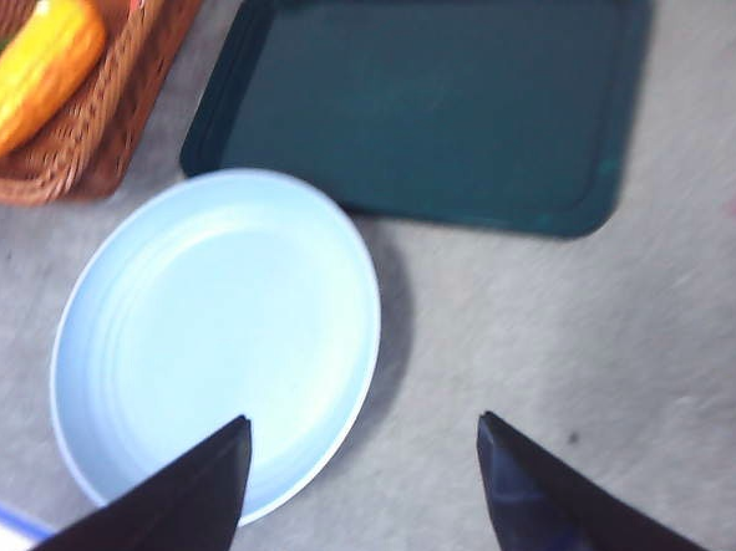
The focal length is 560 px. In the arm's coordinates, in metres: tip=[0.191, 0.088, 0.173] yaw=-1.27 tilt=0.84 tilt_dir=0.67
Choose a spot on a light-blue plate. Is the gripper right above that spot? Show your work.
Light-blue plate: at (206, 336)
Spot straight below the gripper: (488, 485)
Offset right in the picture ~ -0.155 m
Offset up in the picture ~ 0.084 m
Picture right, in the arm's axes = (cos(yaw), sin(yaw)) = (cos(-1.27), sin(-1.27)) = (0.296, -0.955)
Picture up, in the arm's axes = (-sin(yaw), cos(yaw)) = (0.955, 0.296)
Move = offset right * picture right + offset up * picture up = -0.155 * (0.296, -0.955) + 0.084 * (0.955, 0.296) = (0.034, 0.173) m
Goal = tip + move = (0.191, 0.088) + (0.034, 0.173) = (0.225, 0.261) m
Length of the move = sqrt(0.034**2 + 0.173**2) = 0.176 m
Lined up (within 0.02 m)? 0.176 >= 0.02, so no
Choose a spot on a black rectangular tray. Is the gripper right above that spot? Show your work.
Black rectangular tray: at (429, 112)
Spot straight below the gripper: (488, 485)
Offset right in the picture ~ -0.017 m
Offset up in the picture ~ 0.203 m
Picture right, in the arm's axes = (cos(yaw), sin(yaw)) = (cos(-1.27), sin(-1.27)) = (0.296, -0.955)
Picture up, in the arm's axes = (-sin(yaw), cos(yaw)) = (0.955, 0.296)
Move = offset right * picture right + offset up * picture up = -0.017 * (0.296, -0.955) + 0.203 * (0.955, 0.296) = (0.189, 0.076) m
Goal = tip + move = (0.191, 0.088) + (0.189, 0.076) = (0.380, 0.164) m
Length of the move = sqrt(0.189**2 + 0.076**2) = 0.204 m
Lined up (within 0.02 m)? 0.204 >= 0.02, so no
